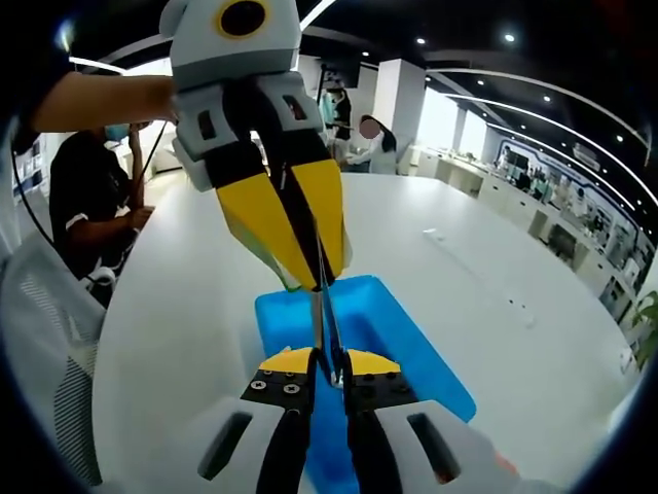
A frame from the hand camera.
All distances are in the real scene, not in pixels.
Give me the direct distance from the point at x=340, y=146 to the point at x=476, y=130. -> 462.6 centimeters or so.
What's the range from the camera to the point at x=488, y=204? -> It's roughly 196.8 centimeters from the lens.
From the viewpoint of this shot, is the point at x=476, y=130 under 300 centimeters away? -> Nope.
